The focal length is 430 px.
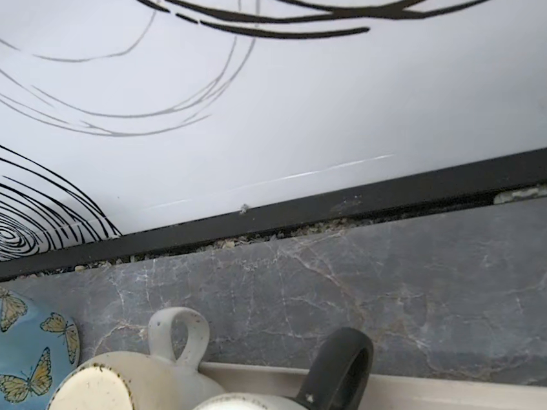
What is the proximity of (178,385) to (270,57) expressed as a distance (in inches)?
6.86

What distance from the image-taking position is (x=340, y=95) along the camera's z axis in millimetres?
269

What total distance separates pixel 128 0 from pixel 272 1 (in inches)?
2.88

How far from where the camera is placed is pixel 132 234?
0.412m

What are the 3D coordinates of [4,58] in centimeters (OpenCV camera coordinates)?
(-16.7, -8.4, 26.0)

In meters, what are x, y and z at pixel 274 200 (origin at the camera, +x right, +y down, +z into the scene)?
(-0.002, -0.001, 0.355)

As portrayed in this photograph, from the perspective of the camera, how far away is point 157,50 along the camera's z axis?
0.819 feet

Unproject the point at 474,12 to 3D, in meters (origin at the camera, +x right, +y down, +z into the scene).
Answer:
(0.089, -0.080, 0.226)

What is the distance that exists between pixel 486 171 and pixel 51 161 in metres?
0.316

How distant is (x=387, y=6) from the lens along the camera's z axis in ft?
0.739

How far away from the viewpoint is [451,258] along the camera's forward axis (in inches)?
10.34

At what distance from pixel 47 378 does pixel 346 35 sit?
0.998ft

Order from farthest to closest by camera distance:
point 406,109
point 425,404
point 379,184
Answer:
1. point 379,184
2. point 406,109
3. point 425,404

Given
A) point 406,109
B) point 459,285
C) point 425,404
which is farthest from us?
point 406,109

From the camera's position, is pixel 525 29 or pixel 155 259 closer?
pixel 525 29

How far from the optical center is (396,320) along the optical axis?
257 mm

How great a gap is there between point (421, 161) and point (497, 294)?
0.098 metres

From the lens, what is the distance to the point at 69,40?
247 millimetres

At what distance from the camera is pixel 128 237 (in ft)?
1.349

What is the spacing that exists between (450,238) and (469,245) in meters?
0.010

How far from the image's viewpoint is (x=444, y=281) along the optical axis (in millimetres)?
258

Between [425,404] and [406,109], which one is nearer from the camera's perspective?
[425,404]

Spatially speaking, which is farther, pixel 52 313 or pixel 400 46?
pixel 52 313
